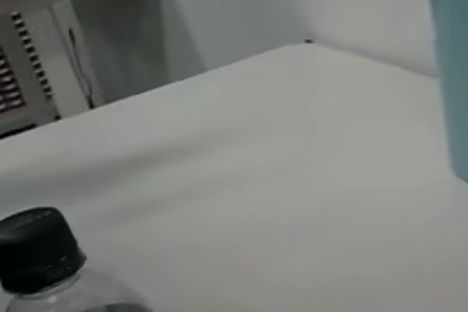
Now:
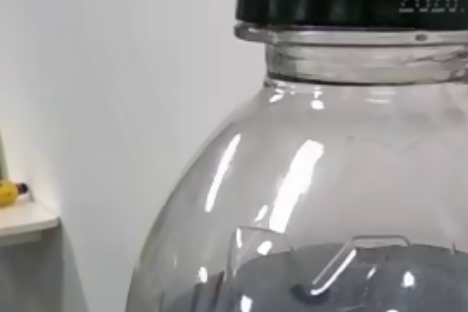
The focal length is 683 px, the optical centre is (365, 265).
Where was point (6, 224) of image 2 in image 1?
out of view
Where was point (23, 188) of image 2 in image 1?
out of view
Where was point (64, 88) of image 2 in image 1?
out of view
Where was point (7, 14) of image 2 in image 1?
out of view
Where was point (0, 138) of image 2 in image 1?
out of view
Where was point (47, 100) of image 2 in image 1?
out of view
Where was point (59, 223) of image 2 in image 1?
out of view
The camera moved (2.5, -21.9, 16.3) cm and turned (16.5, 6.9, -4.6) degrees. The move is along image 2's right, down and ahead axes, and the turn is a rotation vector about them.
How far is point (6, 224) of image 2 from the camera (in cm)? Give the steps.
In image 1: out of view, so can't triangulate
Depth by eye ≈ 157.3 cm
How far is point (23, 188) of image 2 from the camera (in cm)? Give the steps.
In image 1: out of view, so can't triangulate
Depth by eye ≈ 181.1 cm
